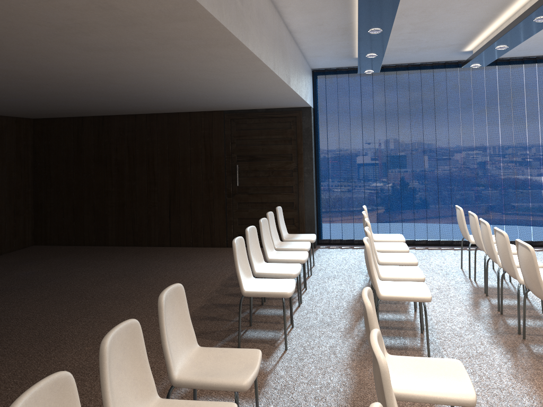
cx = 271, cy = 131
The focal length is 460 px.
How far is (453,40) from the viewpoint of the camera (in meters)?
6.39

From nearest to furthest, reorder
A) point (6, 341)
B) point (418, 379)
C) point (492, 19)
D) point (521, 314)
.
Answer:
point (418, 379) → point (6, 341) → point (521, 314) → point (492, 19)

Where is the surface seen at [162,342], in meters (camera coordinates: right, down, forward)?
(-0.60, 1.16, 2.55)

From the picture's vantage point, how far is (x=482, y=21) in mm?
5474

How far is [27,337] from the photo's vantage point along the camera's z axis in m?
4.39

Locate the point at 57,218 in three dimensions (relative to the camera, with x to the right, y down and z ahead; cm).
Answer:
(-412, 166, 892)

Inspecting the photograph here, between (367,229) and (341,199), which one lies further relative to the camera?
(341,199)

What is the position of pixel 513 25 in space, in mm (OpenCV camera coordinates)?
(2529, -1109, 4856)

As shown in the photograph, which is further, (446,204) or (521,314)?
(446,204)

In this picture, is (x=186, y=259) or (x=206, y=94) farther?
(x=186, y=259)

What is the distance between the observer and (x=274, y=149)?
8228mm

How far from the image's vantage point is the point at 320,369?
359 cm

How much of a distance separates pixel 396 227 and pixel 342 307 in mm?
3315

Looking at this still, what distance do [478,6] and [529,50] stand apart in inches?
115

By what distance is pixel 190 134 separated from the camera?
8503 millimetres

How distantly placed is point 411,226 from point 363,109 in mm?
2156

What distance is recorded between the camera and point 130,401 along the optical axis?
216 cm

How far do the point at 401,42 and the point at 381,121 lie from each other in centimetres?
202

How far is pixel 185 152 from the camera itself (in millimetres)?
8489

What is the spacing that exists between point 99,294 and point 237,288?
1692 millimetres

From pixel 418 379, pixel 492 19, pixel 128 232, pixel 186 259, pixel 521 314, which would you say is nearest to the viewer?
pixel 418 379

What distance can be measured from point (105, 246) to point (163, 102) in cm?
349

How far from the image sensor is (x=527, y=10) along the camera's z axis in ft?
14.6
